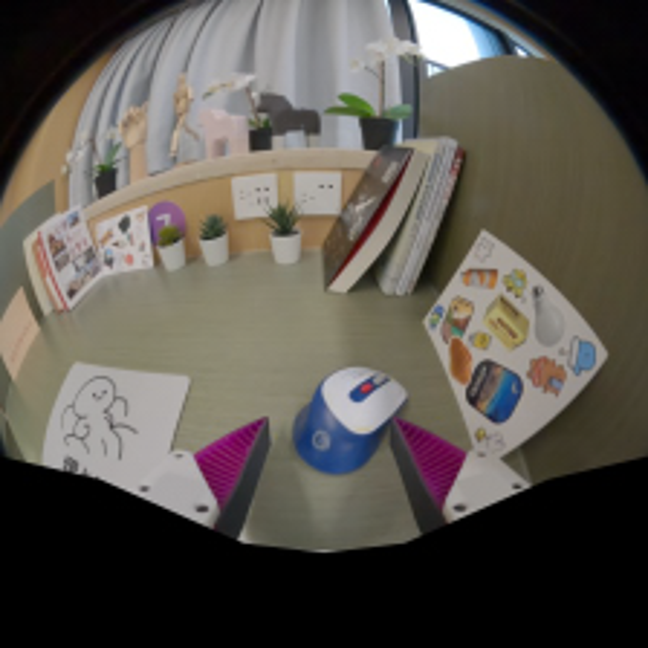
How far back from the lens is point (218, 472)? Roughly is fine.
0.09 meters
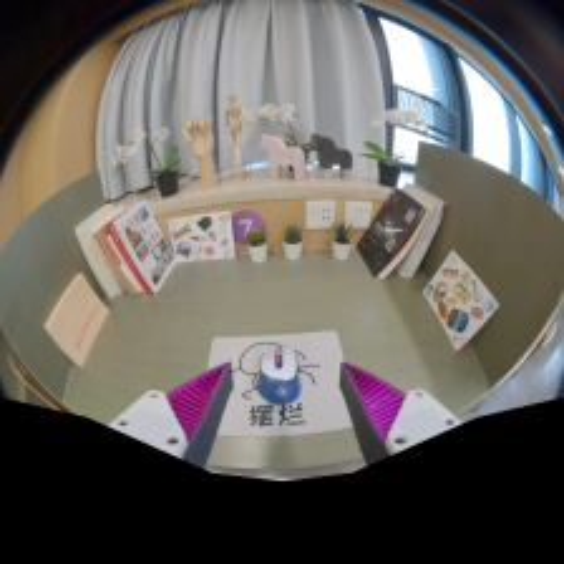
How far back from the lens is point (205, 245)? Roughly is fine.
0.66 meters
